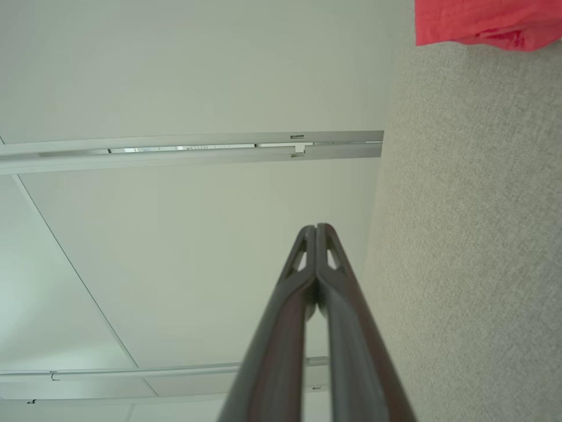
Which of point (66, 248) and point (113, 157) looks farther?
point (66, 248)

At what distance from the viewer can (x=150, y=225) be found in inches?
31.71

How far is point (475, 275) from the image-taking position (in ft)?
0.63

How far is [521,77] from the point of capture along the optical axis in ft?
0.48

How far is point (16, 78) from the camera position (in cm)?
62.5

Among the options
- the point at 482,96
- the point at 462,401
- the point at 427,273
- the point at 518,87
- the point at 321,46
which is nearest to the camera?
the point at 518,87

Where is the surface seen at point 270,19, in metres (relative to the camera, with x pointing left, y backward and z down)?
(0.020, -0.568, -0.378)

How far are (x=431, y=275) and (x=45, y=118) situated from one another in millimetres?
819

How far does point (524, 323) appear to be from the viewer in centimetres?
15.1

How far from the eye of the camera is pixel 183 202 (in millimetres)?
772

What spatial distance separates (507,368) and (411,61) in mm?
281

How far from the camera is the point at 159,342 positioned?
1.06 meters

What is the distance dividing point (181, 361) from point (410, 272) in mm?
1082

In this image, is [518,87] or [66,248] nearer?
[518,87]

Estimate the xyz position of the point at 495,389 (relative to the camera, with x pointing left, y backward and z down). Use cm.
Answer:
(-14.3, -17.7, 12.0)

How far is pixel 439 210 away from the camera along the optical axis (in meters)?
0.23

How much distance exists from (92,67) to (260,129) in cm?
36.0

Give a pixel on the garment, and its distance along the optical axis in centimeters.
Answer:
(489, 24), 12.2 centimeters
